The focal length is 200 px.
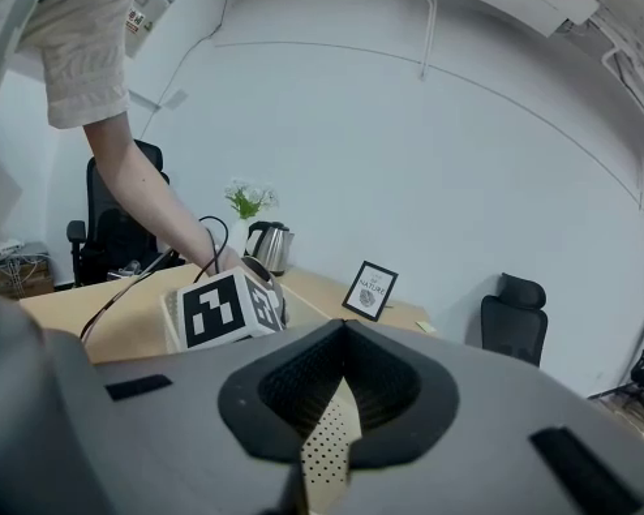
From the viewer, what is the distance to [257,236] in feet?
2.835

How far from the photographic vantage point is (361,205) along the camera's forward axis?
977 millimetres

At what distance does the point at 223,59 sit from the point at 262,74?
1.555ft

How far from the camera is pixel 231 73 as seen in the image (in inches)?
38.74

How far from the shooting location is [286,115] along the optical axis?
3.168ft

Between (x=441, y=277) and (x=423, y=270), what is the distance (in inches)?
4.42

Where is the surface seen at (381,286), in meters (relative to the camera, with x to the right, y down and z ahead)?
(0.230, 0.116, 0.753)

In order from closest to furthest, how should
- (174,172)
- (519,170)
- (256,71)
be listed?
(519,170) < (256,71) < (174,172)

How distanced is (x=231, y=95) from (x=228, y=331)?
152.7 cm

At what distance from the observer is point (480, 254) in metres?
0.887

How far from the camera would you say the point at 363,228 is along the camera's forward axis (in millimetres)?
1000

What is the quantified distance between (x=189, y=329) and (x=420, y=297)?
1.083 meters

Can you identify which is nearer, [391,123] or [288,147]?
[391,123]

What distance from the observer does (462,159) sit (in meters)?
0.810

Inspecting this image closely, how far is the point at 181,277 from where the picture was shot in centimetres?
57.8

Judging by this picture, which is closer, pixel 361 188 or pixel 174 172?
pixel 361 188

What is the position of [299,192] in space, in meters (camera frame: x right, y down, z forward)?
(-0.129, -0.353, 1.036)
